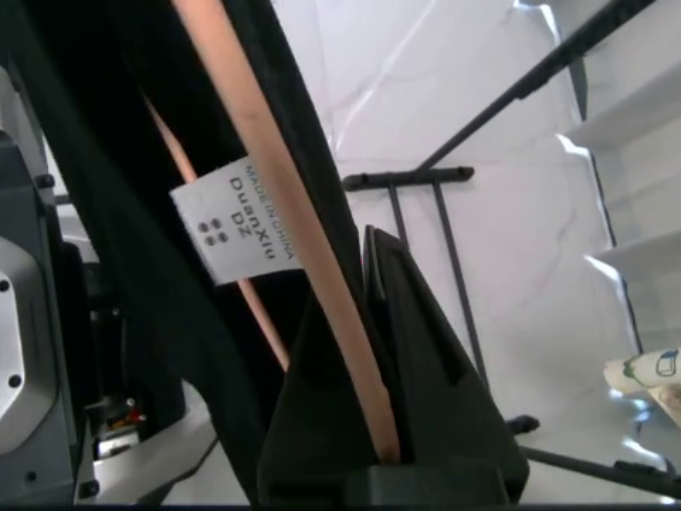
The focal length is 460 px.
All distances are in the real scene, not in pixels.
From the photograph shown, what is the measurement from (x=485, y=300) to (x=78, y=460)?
1.18 m

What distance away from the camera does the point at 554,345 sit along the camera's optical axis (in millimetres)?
1359

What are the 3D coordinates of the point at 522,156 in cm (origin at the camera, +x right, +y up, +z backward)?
(57.4, 31.3, -146.8)

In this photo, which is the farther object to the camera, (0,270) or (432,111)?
(432,111)

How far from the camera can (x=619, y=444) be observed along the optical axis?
1.36 metres

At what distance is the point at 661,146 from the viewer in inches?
54.03

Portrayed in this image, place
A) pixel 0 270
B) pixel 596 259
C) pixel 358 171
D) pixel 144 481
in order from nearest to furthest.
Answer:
pixel 0 270 < pixel 144 481 < pixel 358 171 < pixel 596 259

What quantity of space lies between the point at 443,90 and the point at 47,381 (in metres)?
1.37

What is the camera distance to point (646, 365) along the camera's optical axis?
56.2 centimetres

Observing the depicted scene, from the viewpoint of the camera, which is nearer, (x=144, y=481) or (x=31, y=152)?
(x=31, y=152)

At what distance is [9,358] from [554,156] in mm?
1576

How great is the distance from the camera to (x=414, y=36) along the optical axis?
1.43 metres

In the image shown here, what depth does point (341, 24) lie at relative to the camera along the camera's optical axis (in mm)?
1342

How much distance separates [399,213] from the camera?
4.186 ft

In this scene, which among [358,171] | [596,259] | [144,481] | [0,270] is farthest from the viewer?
[596,259]

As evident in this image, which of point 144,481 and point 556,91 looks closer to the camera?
point 144,481

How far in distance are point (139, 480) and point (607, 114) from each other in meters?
1.56

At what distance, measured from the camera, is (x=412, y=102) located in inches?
54.06

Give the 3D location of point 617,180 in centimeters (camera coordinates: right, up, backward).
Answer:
(89.2, 24.1, -150.1)

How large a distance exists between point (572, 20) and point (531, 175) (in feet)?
1.93

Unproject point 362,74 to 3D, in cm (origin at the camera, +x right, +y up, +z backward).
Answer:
(6.1, 52.7, -133.3)

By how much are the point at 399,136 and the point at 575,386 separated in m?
0.89

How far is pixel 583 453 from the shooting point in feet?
4.30
